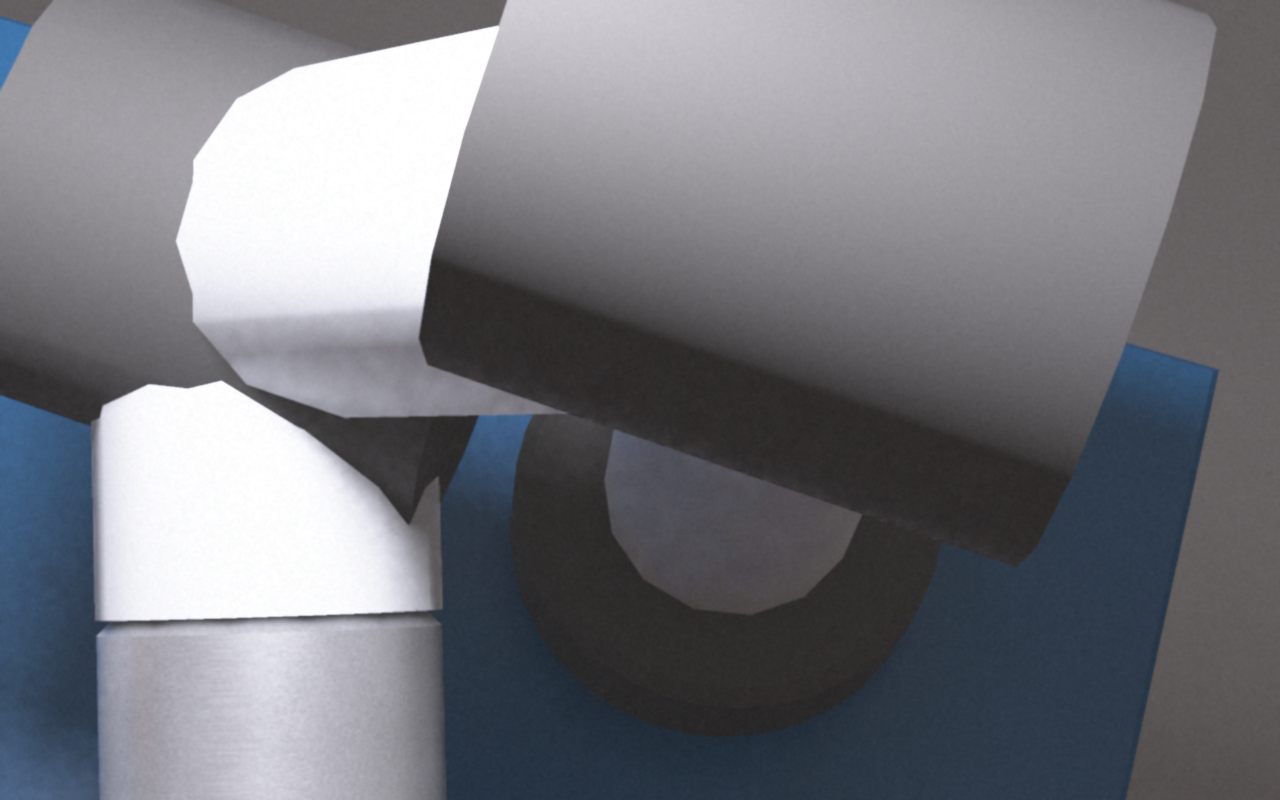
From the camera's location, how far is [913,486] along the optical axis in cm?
39.1

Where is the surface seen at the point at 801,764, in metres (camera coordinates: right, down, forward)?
(0.042, 0.095, 0.732)

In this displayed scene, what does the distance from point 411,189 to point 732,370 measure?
80 mm

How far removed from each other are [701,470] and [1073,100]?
0.265 meters

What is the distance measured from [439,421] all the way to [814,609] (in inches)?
8.65

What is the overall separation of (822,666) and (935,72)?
13.75 inches

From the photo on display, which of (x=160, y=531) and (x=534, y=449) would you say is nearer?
(x=160, y=531)

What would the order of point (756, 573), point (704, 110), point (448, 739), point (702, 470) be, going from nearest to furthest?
1. point (704, 110)
2. point (702, 470)
3. point (756, 573)
4. point (448, 739)

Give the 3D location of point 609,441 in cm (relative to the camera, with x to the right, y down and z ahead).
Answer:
(-0.8, 1.1, 72.4)

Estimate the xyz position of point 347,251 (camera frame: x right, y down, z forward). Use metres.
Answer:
(-0.048, -0.024, 0.456)

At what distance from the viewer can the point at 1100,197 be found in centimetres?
37.0

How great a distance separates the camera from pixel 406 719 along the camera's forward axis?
51.7cm

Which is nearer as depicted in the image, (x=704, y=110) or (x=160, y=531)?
(x=704, y=110)

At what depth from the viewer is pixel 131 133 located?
0.501 meters

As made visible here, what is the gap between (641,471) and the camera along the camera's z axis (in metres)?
0.662

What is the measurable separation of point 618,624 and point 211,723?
215 mm

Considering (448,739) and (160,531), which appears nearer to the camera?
(160,531)

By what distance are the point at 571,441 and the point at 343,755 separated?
22.7cm

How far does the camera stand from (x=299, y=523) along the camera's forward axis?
0.506m

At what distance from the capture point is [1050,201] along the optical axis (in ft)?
1.214

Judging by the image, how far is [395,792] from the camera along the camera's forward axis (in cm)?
51.3

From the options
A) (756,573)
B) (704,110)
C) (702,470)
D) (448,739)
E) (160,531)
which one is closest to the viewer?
(704,110)

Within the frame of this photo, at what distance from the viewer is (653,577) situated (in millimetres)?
706
